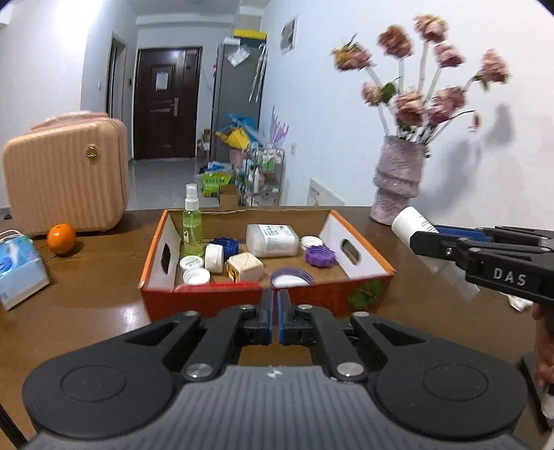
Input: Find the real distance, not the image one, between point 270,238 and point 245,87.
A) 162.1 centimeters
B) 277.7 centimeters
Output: B
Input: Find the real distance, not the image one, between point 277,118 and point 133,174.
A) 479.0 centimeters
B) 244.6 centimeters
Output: B
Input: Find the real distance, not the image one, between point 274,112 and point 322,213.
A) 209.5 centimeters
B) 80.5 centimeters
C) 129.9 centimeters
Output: A
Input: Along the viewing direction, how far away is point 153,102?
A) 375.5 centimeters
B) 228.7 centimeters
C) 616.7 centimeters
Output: A
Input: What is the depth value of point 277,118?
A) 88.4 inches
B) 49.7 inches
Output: A
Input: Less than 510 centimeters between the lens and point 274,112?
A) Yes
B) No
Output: A
